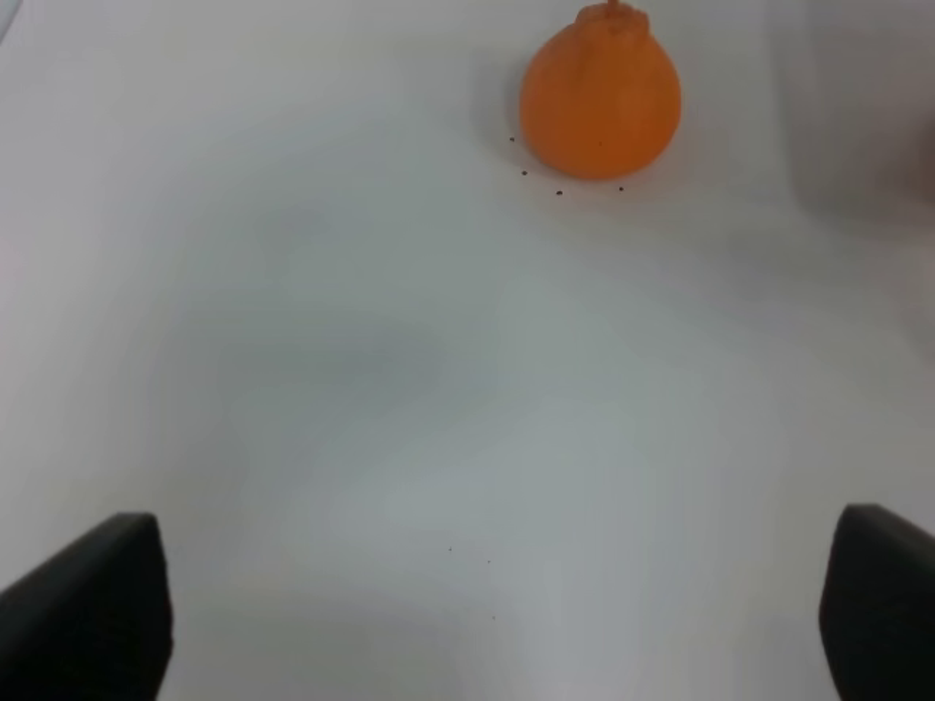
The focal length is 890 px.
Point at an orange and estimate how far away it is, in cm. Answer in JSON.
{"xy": [601, 95], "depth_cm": 41.5}
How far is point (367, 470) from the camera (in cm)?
36.6
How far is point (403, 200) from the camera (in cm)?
46.6
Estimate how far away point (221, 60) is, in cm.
54.6
